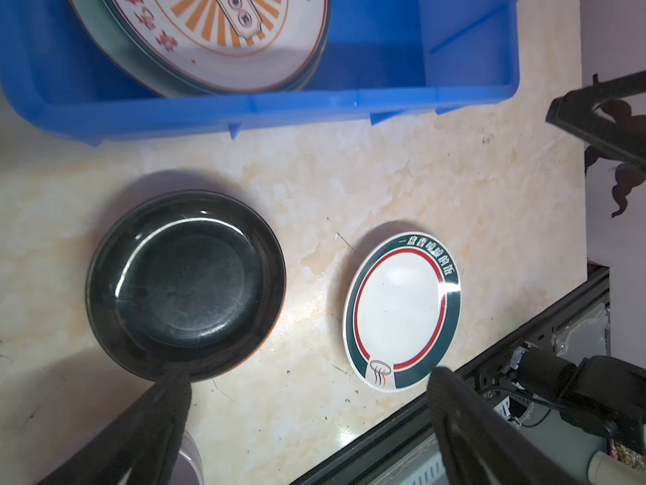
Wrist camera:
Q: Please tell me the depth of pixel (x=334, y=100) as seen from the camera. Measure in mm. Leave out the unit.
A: 175
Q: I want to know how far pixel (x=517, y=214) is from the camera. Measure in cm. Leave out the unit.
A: 44.5
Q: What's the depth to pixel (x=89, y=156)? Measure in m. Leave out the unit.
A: 0.193
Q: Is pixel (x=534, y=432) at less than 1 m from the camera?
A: Yes.
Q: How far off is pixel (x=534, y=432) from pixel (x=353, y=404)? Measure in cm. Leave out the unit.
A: 40.6
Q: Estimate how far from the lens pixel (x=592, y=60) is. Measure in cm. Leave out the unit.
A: 52.6
